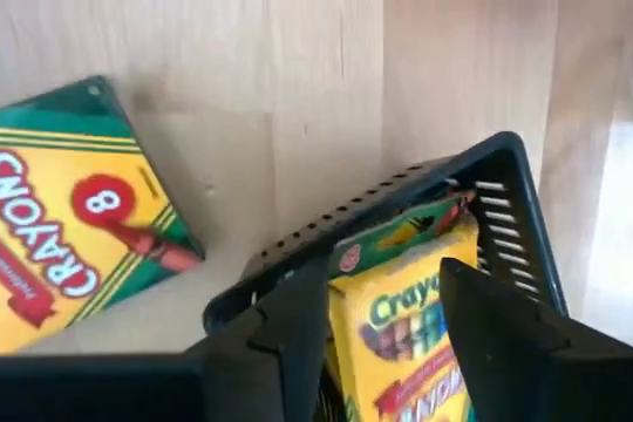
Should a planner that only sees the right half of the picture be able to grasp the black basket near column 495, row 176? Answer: yes
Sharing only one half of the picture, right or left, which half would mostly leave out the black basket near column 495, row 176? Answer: left
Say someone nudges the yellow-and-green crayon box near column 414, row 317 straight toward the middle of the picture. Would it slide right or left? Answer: left
